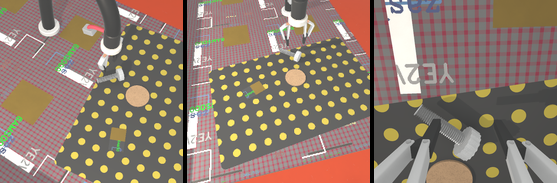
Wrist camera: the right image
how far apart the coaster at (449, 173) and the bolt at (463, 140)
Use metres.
0.100 metres
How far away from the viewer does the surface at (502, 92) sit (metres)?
0.205 metres
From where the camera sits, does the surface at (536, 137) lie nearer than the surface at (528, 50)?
no
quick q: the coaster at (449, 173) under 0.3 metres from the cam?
yes
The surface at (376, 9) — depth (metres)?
0.172 metres
